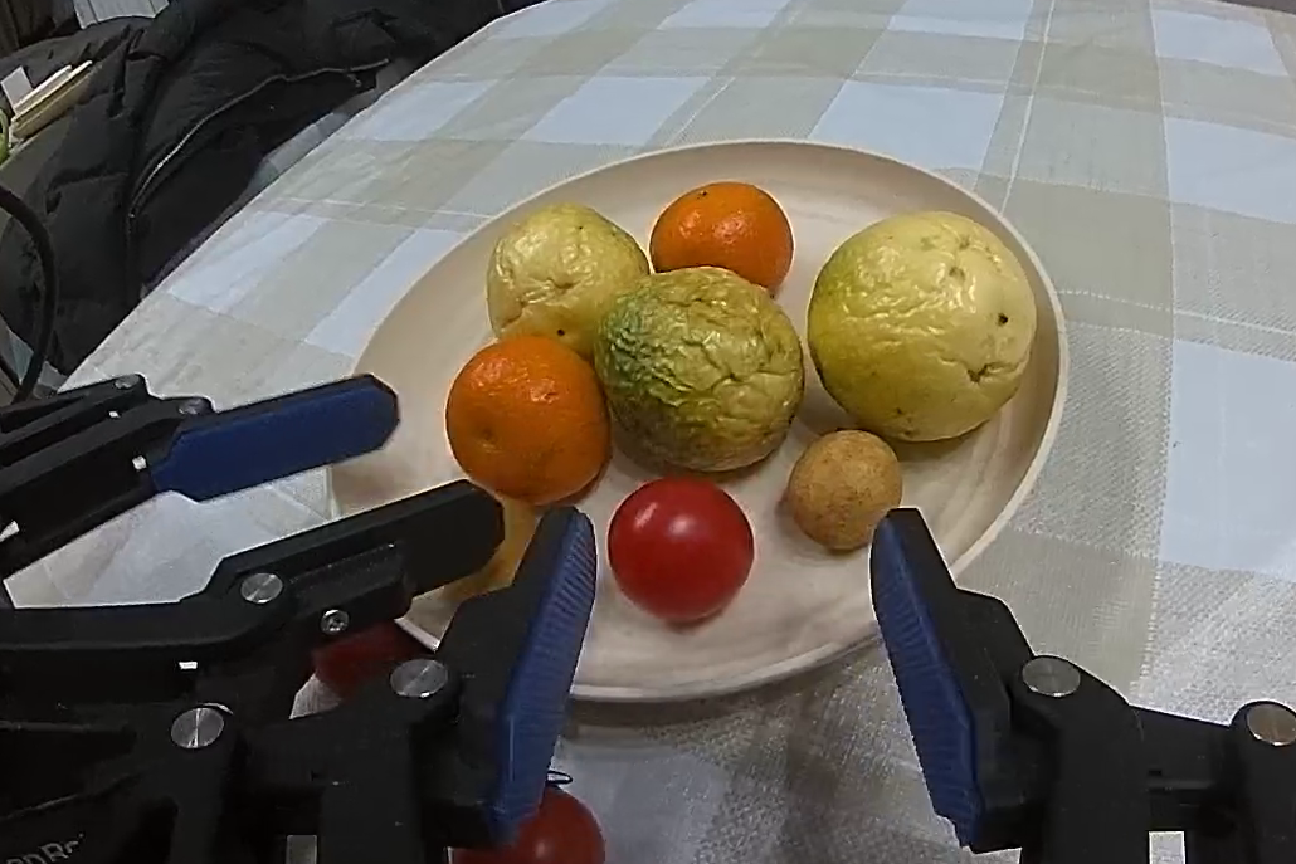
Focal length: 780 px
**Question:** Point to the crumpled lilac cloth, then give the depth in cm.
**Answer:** not in view

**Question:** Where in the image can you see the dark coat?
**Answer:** <218, 101>

